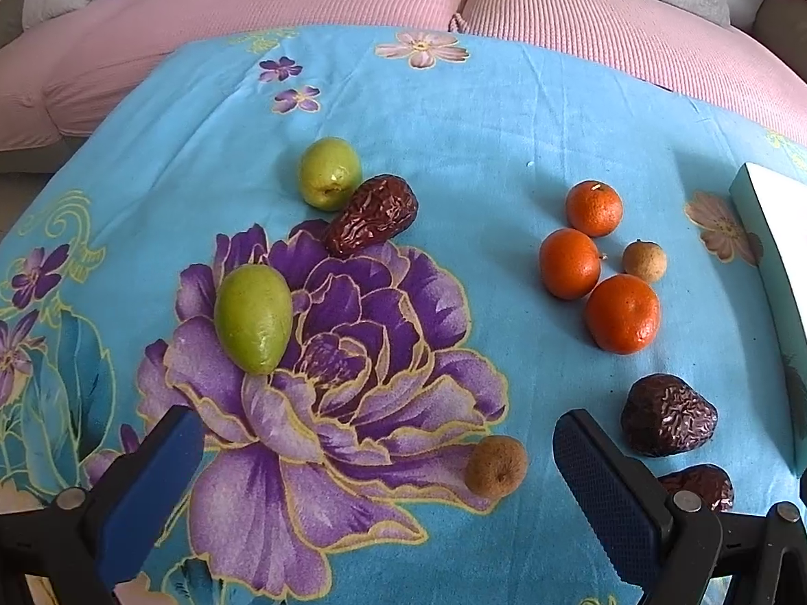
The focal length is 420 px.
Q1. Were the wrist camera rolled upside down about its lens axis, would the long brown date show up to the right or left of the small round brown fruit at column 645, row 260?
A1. right

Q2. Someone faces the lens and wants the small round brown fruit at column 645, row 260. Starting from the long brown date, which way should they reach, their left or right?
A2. left

